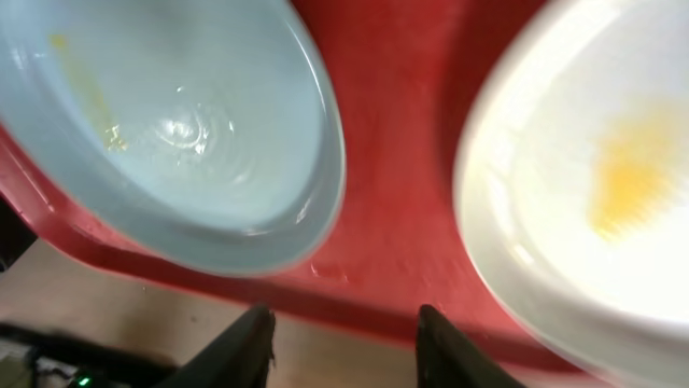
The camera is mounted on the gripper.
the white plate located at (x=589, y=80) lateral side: right
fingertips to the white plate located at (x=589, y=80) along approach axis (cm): 5.3
